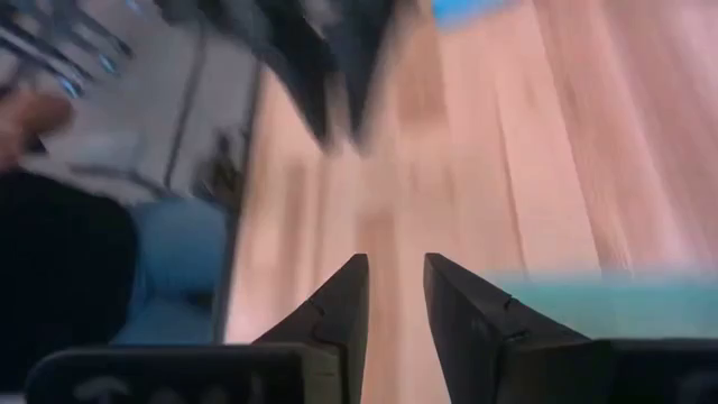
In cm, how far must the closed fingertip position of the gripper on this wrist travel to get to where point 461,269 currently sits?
2.3

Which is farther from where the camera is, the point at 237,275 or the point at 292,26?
the point at 237,275

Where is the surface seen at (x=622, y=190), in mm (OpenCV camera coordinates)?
(172, -9, 239)

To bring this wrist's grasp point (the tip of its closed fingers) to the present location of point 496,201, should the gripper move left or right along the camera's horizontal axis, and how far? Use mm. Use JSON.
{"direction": "right", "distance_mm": 91}

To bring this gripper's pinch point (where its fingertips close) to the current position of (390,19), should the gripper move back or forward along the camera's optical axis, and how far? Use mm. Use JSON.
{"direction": "forward", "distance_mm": 64}

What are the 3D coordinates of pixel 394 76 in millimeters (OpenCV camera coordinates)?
(33, -130, 374)

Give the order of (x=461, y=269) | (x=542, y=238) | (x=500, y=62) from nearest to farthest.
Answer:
(x=461, y=269)
(x=542, y=238)
(x=500, y=62)

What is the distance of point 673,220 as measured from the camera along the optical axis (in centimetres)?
22.0

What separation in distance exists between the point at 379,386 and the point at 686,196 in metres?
0.233

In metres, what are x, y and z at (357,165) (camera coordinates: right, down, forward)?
(-0.005, -0.036, 0.349)

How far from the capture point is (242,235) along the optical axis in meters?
0.382

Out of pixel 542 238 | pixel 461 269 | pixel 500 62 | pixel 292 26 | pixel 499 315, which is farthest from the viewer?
pixel 500 62

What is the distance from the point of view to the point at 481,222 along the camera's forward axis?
0.273 meters

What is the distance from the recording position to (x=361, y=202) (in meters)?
0.330

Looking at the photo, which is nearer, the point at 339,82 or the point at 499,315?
the point at 499,315

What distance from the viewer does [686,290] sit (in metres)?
0.204

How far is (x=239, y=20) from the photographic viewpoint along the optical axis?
18.3cm

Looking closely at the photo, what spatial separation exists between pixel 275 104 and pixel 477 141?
25.5cm

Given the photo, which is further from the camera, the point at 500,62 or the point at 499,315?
the point at 500,62

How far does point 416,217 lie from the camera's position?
11.79 inches

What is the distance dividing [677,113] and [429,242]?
7.40 inches

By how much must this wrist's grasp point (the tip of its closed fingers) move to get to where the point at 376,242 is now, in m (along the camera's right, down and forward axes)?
(0.001, 0.015, 0.198)

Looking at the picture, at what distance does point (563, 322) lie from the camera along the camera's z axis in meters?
0.225

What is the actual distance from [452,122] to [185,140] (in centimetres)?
203.8

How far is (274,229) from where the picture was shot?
36.4 cm

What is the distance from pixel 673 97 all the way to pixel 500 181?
125mm

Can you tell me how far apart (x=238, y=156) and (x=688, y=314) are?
1.318 ft
